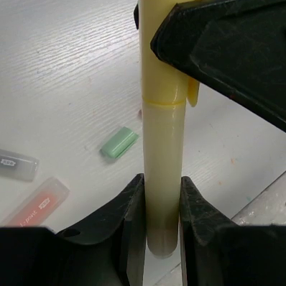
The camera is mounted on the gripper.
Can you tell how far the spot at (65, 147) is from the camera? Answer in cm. Around 32.7 centimeters
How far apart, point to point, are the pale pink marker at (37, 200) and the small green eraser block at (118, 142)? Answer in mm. Around 106 millimeters
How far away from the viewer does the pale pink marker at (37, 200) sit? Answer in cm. Around 30.6 centimeters
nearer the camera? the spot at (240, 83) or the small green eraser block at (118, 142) The spot at (240, 83)
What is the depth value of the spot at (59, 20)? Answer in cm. Around 33.3 centimeters
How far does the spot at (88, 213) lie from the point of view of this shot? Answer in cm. Around 33.0 centimeters
